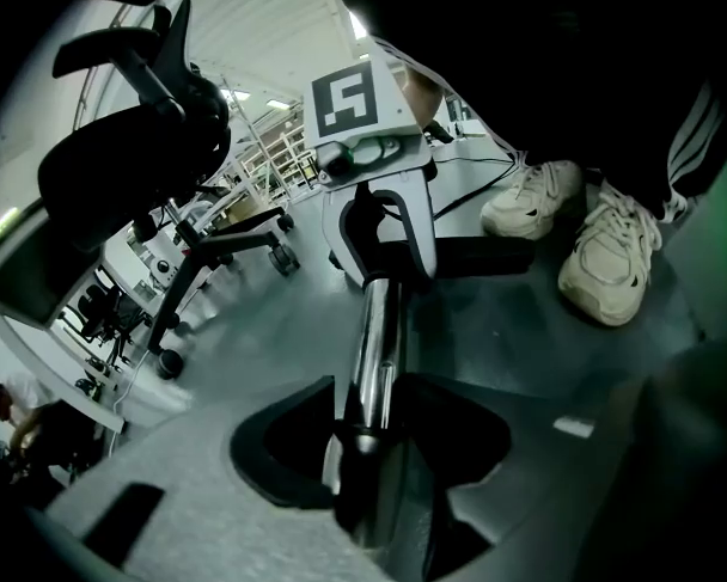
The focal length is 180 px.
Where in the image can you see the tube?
[377,335]

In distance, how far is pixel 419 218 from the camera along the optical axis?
181mm

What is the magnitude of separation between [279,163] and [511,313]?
24.964ft

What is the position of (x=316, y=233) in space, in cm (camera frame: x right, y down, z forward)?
(-14.4, -17.6, 52.8)

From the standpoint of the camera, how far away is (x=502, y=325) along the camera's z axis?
164 millimetres

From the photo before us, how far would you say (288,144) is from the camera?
489.5 centimetres

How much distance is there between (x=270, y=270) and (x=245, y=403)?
0.35 meters

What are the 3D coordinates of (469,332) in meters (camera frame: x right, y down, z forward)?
(0.115, 0.046, 0.178)

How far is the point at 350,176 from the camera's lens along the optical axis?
19.3cm

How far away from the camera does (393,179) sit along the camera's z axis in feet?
0.59

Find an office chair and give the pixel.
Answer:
(130, 141)

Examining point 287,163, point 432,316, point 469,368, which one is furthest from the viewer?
point 287,163

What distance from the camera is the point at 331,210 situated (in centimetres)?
21.3

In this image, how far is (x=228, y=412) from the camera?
0.664 ft

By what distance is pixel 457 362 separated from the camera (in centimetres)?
16.3

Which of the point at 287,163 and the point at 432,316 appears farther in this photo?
the point at 287,163

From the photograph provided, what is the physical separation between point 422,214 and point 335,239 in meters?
0.11

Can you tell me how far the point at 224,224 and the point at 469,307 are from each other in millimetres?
2618
